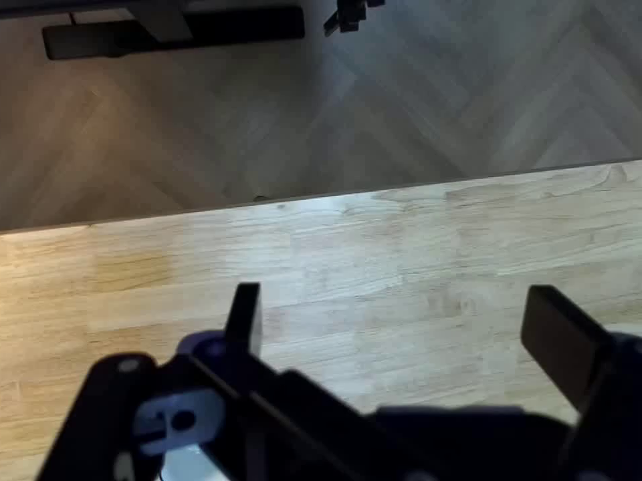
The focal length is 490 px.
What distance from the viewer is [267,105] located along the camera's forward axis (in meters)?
1.453

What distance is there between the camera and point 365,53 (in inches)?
58.15

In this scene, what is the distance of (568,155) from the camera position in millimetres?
1691

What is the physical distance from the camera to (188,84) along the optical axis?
4.575ft

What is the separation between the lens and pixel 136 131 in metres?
1.394

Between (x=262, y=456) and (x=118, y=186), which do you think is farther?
(x=118, y=186)

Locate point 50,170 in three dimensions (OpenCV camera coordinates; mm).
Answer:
(-771, -201, 1374)

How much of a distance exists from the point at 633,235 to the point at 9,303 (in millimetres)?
842

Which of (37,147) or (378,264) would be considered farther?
(37,147)

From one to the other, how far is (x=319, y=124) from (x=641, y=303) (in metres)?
0.996

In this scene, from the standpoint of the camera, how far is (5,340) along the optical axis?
0.594m

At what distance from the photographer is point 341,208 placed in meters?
0.631

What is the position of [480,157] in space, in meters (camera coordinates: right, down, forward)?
(0.521, -0.273, 1.630)

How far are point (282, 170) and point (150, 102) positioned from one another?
425 mm

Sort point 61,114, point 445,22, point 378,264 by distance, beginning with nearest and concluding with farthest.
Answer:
point 378,264 < point 61,114 < point 445,22

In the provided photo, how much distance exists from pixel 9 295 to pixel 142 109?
36.39 inches

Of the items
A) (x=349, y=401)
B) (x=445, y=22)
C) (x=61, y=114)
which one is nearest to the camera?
(x=349, y=401)

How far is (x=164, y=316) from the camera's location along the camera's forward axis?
2.043 ft

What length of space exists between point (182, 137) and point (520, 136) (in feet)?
3.552

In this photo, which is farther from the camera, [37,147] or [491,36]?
[491,36]

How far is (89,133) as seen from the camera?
1.371 meters

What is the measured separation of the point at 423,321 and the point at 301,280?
18.6cm

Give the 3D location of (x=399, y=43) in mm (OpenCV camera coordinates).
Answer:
(236, -594, 1492)
